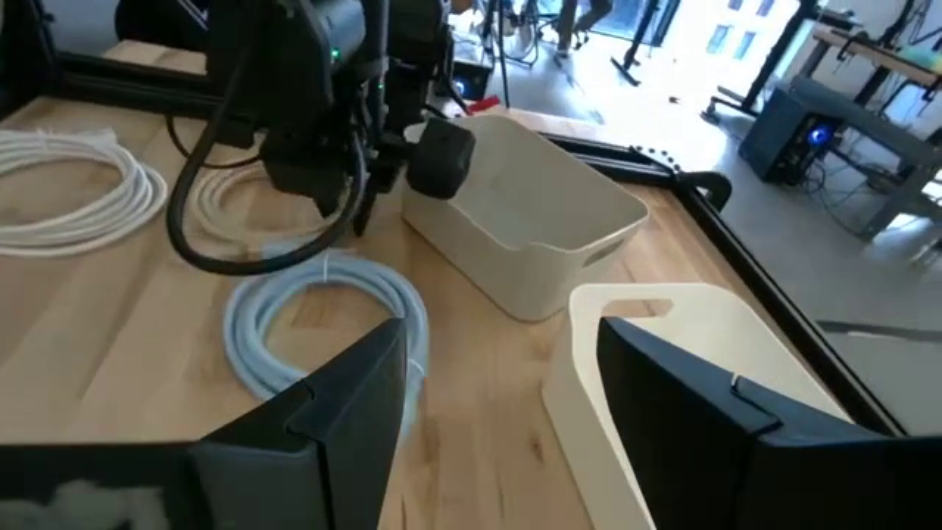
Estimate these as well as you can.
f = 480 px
The white bin located at (x=535, y=227) has a depth from the camera of 19.0 inches.
Taken left-right from the claw, the white bin located at (x=535, y=227) is located 2.2 inches to the right.
